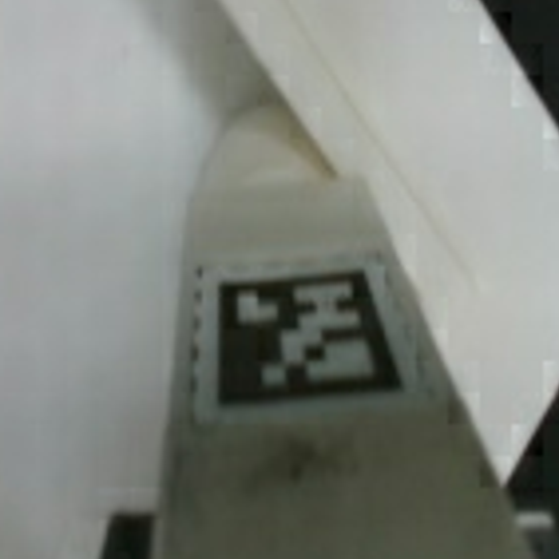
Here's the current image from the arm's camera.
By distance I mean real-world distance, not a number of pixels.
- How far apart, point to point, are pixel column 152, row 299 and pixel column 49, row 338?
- 2.4 centimeters.
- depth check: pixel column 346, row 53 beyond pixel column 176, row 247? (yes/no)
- No.
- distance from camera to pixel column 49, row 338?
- 14.2 centimeters.
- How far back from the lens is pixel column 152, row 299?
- 14.1 centimeters.
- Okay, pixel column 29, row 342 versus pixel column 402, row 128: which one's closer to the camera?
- Pixel column 402, row 128.
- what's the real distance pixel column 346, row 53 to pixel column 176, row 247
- 5.1 centimeters.
